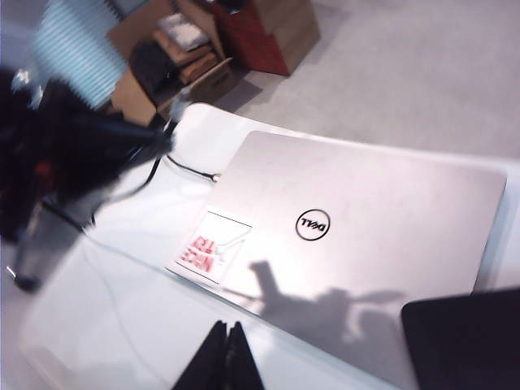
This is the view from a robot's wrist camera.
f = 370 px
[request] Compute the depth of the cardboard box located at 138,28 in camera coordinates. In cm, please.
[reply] 202.9
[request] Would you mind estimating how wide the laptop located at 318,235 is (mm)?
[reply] 321
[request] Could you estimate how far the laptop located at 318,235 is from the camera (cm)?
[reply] 40.0
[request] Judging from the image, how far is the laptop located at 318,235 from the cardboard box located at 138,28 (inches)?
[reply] 79.9
